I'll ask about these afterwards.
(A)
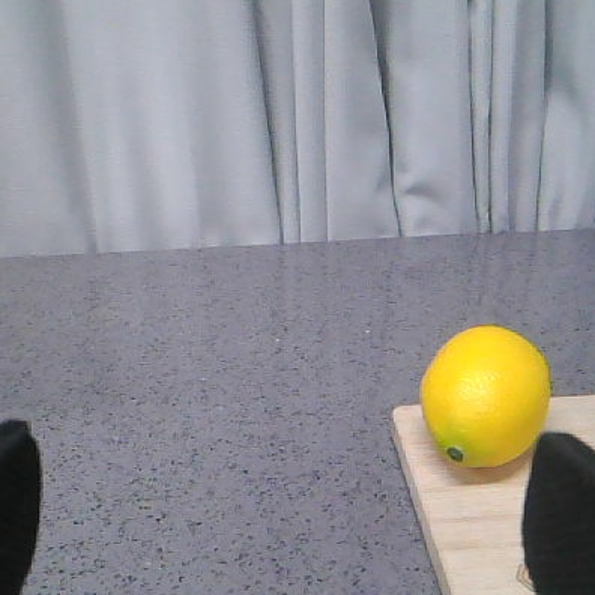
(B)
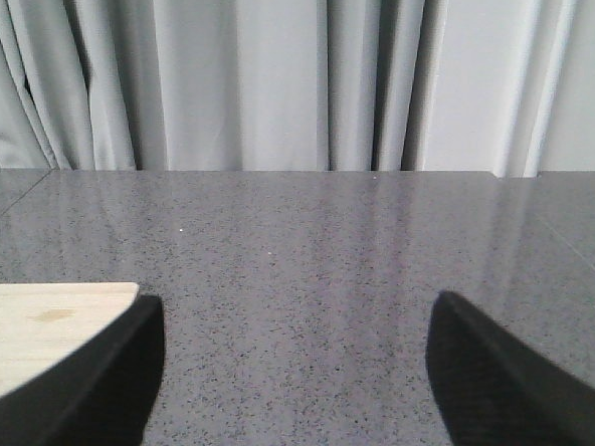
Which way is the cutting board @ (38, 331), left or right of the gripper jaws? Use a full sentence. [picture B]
Relative to my fingers, the cutting board @ (38, 331) is on my left.
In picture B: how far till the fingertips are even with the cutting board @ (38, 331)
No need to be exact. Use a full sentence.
The remaining forward travel before the fingers are even with the cutting board @ (38, 331) is 23 cm.
